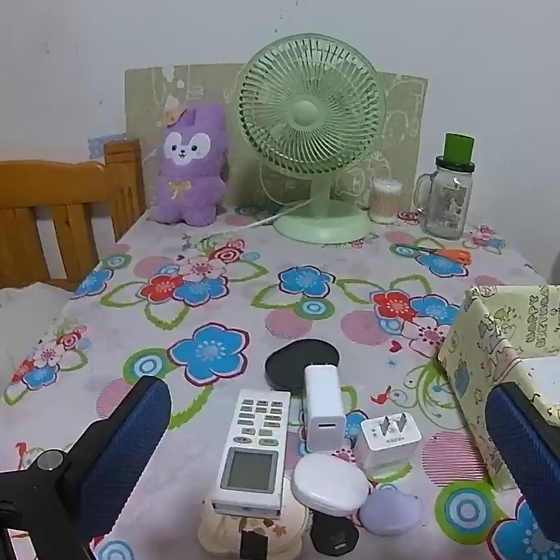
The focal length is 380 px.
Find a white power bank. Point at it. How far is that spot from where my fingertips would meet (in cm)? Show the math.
Where the fingertips would meet: pixel (325, 370), depth ≈ 13.1 cm
White power bank: pixel (323, 398), depth ≈ 27.8 cm
Ahead = object depth − fingertip depth = 27.8 − 13.1 = 14.7 cm
Right of the fingertips ≈ -0.2 cm
Down from the fingertips ≈ 6.2 cm
Distance = √(ahead² + right² + down²) = √(14.7² + (-0.2)² + 6.2²) = 16.0 cm
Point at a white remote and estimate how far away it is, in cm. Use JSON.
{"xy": [247, 488], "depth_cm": 21.6}
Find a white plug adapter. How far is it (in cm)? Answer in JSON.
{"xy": [389, 440], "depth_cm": 24.6}
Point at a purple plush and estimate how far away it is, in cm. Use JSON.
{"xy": [188, 187], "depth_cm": 62.7}
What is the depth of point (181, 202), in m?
0.634
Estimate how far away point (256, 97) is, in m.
0.495
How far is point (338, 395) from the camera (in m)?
0.281
